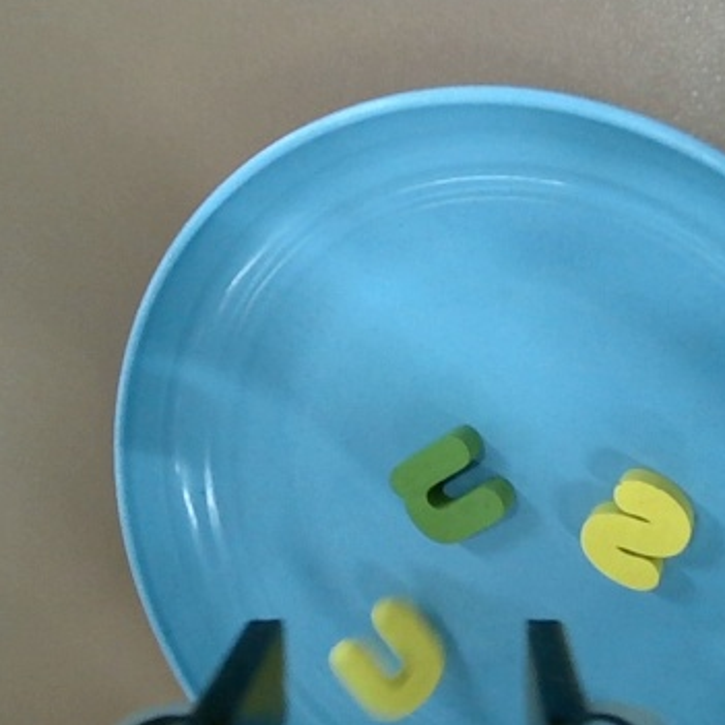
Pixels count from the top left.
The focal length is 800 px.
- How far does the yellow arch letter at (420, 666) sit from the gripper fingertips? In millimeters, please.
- 43 millimeters.
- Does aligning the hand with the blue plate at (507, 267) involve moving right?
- Yes.
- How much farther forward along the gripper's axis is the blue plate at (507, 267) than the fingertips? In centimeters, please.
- 1.7 centimeters.
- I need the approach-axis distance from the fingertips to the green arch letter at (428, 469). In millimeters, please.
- 28 millimeters.
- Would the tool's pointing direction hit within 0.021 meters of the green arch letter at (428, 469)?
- No.
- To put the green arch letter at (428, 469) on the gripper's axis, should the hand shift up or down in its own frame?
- Up.
